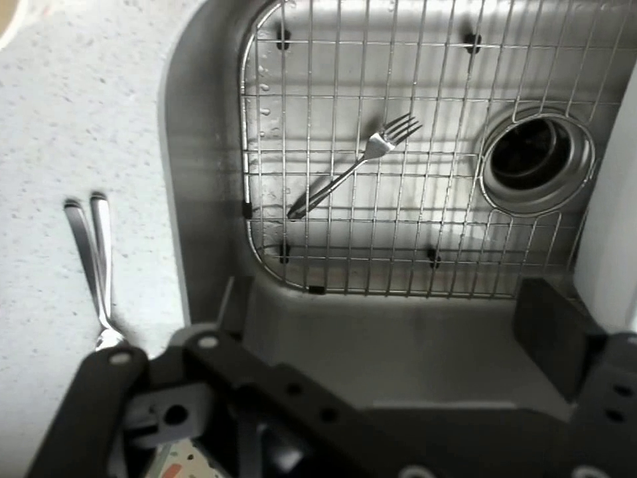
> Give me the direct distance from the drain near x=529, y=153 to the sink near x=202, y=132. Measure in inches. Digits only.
15.5
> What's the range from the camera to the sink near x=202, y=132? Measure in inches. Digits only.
16.1
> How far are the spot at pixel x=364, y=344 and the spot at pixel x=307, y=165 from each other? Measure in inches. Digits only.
8.8
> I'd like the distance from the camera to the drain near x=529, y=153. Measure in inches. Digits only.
23.2
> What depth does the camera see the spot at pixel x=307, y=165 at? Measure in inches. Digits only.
22.1
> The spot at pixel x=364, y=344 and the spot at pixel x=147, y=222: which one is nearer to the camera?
spot at pixel x=147, y=222
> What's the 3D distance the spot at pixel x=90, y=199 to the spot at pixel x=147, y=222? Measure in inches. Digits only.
1.6
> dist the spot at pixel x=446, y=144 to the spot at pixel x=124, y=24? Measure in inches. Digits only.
15.0
